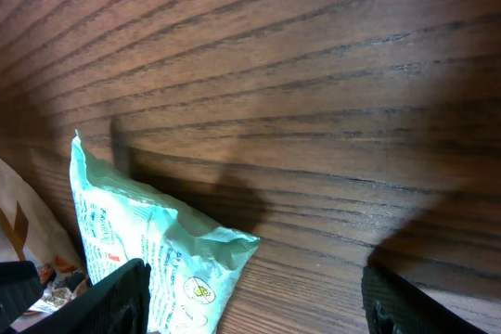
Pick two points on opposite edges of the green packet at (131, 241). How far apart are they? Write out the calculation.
Physical size ≈ 7.1 cm
Edge pixels: (76, 210), (228, 298)
Apparent size = √((228 − 76)² + (298 − 210)²) = 176 px
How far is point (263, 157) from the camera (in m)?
0.096
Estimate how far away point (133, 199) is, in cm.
10.6
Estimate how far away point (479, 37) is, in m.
0.057
